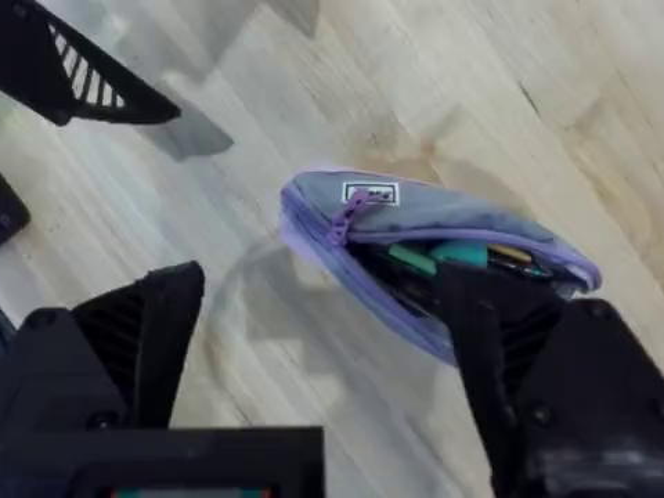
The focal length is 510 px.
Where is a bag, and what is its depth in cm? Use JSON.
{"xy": [379, 226], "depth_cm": 31.2}
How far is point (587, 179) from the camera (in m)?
0.395
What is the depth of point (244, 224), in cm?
41.1
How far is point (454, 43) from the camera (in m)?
0.391
